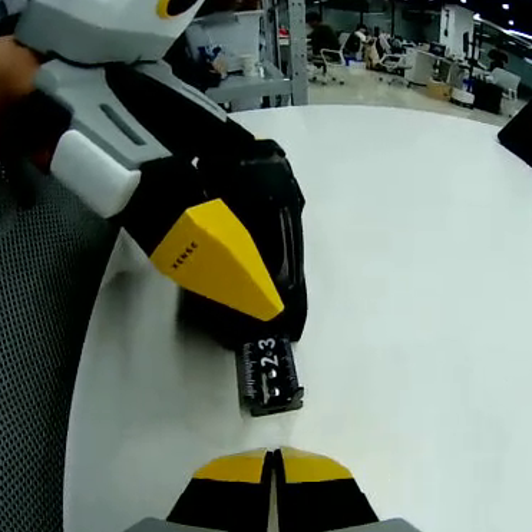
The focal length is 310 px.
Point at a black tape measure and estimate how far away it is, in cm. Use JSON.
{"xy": [268, 377], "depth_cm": 13.3}
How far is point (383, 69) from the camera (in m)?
3.364
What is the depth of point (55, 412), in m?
0.150
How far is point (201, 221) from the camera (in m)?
0.099
